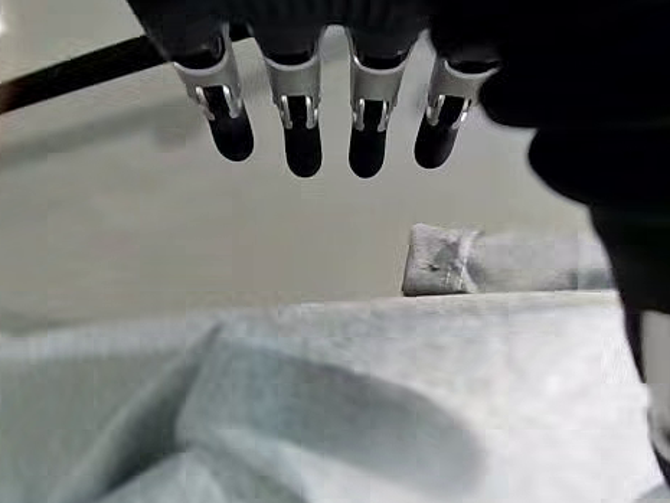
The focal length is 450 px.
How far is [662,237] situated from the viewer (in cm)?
6.3

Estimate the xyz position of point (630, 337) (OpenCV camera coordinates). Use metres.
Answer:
(0.052, 0.015, 0.080)

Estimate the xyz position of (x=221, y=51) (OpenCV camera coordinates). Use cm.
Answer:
(-2.9, -5.1, 11.5)

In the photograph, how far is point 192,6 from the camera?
0.074 metres

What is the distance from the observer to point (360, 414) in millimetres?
179

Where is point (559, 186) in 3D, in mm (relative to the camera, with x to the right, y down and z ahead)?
(36, -10, 72)

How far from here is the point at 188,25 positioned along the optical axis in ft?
0.266

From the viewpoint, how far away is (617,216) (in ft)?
0.218

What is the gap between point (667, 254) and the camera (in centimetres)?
6.4

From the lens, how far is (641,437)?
17.6 centimetres

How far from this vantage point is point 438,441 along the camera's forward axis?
176 mm

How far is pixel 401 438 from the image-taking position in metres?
0.178
